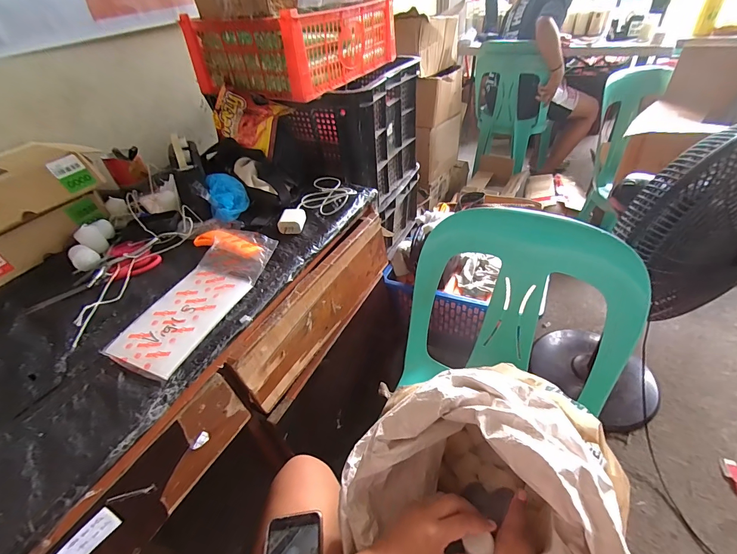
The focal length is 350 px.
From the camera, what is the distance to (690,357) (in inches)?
48.47

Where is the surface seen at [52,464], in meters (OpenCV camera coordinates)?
(-0.333, 0.198, 0.368)

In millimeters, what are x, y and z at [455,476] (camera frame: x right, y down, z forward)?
(150, 343, 602)

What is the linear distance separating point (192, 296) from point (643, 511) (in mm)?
1199

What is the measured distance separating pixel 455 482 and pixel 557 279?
46.38 inches

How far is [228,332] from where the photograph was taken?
1.608 feet

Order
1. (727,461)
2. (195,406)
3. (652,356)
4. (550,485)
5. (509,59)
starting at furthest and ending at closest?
(509,59), (652,356), (727,461), (195,406), (550,485)

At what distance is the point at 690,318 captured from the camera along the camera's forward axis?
1.278 metres

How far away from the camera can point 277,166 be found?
2.560 feet

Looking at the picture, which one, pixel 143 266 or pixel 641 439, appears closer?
pixel 143 266

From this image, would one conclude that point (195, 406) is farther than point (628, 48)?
No

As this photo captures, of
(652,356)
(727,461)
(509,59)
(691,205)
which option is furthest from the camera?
(509,59)

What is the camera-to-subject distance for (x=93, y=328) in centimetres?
51.2

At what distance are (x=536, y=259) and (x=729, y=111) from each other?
3.706 feet

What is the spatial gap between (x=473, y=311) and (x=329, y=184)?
473mm

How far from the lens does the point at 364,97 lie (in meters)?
0.728

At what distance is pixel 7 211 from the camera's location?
0.555m

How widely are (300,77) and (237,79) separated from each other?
0.607 feet

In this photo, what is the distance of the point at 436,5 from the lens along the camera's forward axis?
7.034ft

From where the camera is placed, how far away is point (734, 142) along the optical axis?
0.536 m

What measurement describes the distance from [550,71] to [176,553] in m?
2.347

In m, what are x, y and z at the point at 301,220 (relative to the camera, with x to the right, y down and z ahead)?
(-0.129, -0.108, 0.670)

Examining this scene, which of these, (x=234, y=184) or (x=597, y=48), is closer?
(x=234, y=184)
